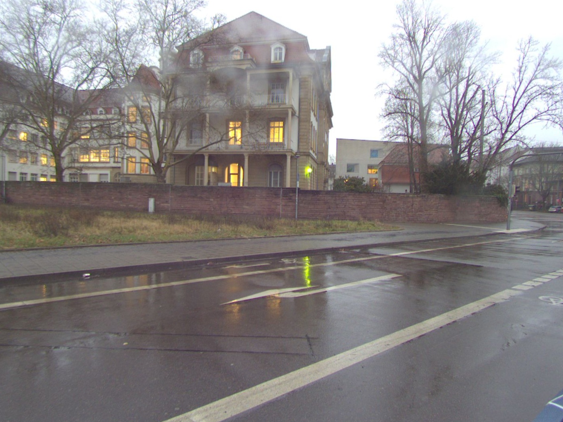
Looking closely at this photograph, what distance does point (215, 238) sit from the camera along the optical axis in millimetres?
13767

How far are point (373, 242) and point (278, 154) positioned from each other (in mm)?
28939

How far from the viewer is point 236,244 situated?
12.9m

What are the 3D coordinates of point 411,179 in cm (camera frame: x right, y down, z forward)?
(2140, -503, 6900)

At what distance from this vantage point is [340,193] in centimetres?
3106

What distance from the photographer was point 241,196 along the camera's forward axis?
31078 millimetres

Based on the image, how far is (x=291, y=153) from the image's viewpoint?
40.5 m

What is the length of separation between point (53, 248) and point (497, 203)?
38509 mm

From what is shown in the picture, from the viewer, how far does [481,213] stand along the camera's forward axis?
3667 centimetres

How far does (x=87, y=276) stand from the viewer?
7814mm

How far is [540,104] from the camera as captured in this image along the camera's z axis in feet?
109

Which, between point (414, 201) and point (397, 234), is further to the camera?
point (414, 201)

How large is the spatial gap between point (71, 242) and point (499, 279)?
10.6 metres

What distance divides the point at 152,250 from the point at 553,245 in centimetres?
1593

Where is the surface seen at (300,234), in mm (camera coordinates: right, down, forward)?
(769, 936, 17085)

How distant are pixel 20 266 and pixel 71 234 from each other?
417cm

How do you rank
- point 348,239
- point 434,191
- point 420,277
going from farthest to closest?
point 434,191
point 348,239
point 420,277

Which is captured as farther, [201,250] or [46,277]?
[201,250]

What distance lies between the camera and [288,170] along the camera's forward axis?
40501 mm

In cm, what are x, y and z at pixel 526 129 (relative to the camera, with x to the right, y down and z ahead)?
(2014, -653, 3528)

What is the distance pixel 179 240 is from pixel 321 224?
32.8ft

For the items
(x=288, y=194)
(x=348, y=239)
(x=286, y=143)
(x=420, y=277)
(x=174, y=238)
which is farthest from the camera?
(x=286, y=143)
